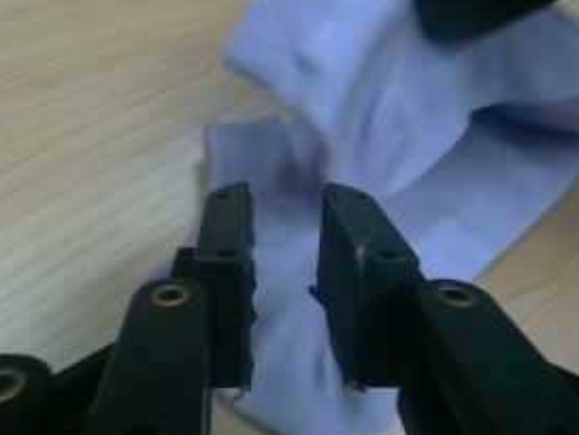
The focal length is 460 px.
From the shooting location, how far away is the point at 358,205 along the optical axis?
0.301 ft

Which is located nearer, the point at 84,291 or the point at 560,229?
the point at 84,291

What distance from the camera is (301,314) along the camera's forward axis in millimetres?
131

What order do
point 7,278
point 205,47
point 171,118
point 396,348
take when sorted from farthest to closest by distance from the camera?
point 205,47 > point 171,118 > point 7,278 > point 396,348

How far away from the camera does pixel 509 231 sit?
6.82 inches

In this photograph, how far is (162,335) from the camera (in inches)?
2.39

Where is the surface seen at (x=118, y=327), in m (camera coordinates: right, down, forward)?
(-0.045, 0.029, 0.118)

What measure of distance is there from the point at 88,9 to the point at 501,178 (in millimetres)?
174

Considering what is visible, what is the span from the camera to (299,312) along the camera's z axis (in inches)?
5.16

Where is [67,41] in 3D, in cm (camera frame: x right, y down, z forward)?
(-8.3, -6.5, 16.2)

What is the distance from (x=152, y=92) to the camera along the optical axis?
0.529 ft

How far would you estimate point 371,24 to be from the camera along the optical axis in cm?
11.9

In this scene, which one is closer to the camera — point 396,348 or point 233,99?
point 396,348

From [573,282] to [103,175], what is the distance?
164mm

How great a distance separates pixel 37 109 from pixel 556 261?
18.7 centimetres

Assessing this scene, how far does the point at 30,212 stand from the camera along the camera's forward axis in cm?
12.7

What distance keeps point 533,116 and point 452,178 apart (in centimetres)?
4.2

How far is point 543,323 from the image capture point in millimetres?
159

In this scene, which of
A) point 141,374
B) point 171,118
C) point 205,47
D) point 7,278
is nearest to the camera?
point 141,374

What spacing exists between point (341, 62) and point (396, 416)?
0.10 m

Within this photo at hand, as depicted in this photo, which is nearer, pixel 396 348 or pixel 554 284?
pixel 396 348

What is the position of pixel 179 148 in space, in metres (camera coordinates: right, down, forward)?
(-0.037, -0.023, 0.153)

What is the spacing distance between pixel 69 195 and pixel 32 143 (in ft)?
0.07
